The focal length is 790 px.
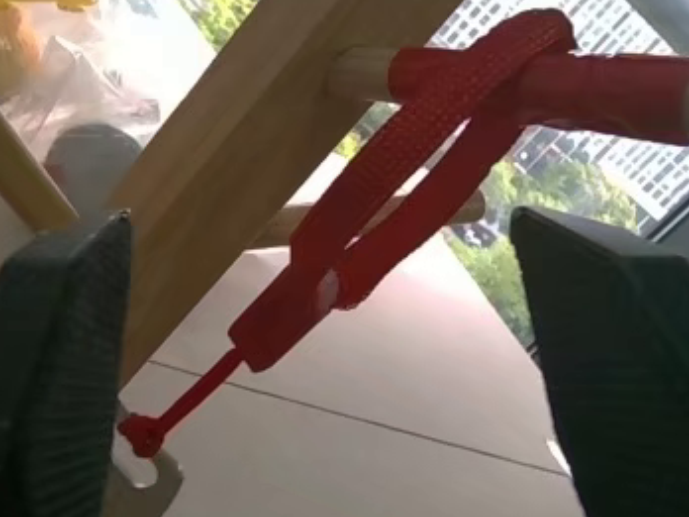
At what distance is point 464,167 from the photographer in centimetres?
12.0

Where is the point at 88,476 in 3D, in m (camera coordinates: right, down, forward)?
(-0.026, 0.022, 0.078)

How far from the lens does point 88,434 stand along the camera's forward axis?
3.07 inches

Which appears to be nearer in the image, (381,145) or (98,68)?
(381,145)

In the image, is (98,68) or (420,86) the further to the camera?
(98,68)

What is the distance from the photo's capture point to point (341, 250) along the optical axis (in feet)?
0.414

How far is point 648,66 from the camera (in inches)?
3.44

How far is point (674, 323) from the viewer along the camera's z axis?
0.075 metres

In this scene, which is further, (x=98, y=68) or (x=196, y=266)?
(x=98, y=68)

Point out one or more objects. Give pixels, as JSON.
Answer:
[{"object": "red keychain", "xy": [414, 185]}]

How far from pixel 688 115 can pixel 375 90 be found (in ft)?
0.207

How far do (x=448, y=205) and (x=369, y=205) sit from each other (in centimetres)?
1.3

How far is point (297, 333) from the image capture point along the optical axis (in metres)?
0.139

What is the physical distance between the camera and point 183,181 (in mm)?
149

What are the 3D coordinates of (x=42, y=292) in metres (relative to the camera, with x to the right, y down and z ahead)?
(-0.029, 0.003, 0.074)

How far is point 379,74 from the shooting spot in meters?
0.133
